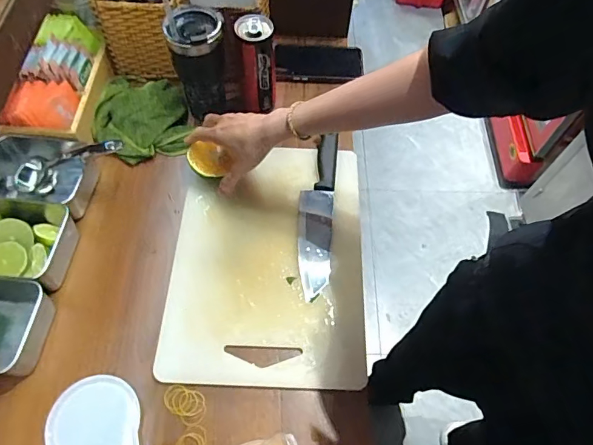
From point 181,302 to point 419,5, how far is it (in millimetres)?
2177

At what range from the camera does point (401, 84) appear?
1.438 feet

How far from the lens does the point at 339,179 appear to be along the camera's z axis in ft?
2.11

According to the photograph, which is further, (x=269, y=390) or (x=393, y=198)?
(x=393, y=198)

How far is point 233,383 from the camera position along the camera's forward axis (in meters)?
0.52

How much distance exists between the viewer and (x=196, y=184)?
0.64 meters

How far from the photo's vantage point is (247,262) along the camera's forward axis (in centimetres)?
59.3

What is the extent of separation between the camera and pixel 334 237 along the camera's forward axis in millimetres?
610

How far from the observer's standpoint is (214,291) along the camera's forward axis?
0.57 meters

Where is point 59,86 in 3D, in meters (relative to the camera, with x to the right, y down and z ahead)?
(-0.346, -0.197, 0.638)

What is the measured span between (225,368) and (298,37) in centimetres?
59.3

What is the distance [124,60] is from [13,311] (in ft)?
1.37

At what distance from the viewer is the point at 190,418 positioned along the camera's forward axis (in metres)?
0.49

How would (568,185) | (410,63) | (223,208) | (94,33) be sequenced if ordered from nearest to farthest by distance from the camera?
(410,63), (223,208), (94,33), (568,185)

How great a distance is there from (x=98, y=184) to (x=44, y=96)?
14.4 cm

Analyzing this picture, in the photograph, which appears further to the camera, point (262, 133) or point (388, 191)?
point (388, 191)

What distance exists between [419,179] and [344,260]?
3.949 feet

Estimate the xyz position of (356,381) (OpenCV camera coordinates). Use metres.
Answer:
(0.071, 0.188, 0.519)

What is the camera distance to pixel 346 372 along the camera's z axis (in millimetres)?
521

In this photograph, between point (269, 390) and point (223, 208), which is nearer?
point (269, 390)

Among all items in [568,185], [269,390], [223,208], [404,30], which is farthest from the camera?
[404,30]

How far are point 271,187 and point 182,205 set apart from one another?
5.17 inches

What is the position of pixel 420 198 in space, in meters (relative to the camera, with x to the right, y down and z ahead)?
(0.465, -0.090, 1.644)
